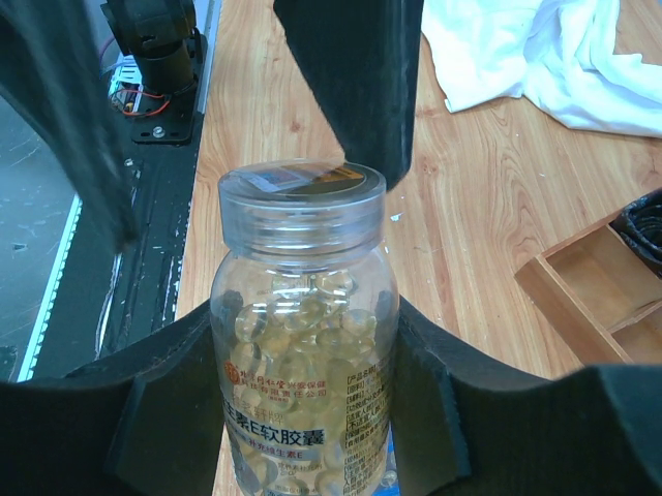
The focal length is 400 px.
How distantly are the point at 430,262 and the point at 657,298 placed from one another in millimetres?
209

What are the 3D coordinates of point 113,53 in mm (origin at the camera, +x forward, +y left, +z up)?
(552, 298, 267)

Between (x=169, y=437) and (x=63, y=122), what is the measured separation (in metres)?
0.061

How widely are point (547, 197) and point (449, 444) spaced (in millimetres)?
469

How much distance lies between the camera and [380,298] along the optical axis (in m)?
0.092

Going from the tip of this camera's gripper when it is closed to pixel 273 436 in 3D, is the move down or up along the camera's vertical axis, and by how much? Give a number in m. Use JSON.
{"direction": "down", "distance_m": 0.027}

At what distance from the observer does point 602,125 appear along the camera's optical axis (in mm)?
497

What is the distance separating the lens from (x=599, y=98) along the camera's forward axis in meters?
0.507

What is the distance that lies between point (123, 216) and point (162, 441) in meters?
0.044

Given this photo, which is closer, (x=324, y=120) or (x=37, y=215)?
(x=37, y=215)

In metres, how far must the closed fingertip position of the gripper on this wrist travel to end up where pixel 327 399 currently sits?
0.058

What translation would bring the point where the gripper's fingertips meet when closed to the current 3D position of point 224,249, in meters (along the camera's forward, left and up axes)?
(0.271, 0.101, 0.015)

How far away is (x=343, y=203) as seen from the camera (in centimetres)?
8.2

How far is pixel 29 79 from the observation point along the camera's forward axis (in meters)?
0.080

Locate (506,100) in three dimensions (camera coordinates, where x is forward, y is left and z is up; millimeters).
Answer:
(534, -238, 194)

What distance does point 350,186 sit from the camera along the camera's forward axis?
0.089 meters

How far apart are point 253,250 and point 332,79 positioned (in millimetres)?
57

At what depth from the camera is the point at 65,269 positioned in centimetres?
40.0

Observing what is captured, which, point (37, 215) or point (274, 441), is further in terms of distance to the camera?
point (37, 215)

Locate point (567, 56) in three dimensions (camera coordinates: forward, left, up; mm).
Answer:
(530, -319, 252)

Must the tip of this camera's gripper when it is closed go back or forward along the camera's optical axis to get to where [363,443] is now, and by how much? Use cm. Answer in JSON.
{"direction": "back", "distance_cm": 4.4}

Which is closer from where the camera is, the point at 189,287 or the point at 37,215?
the point at 189,287

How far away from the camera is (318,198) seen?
0.083 m

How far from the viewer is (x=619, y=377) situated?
1.31 inches

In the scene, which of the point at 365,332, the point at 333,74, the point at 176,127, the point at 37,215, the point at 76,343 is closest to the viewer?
the point at 365,332

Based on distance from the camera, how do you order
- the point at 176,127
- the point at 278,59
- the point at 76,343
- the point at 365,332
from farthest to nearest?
1. the point at 278,59
2. the point at 176,127
3. the point at 76,343
4. the point at 365,332

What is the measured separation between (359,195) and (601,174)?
0.516m
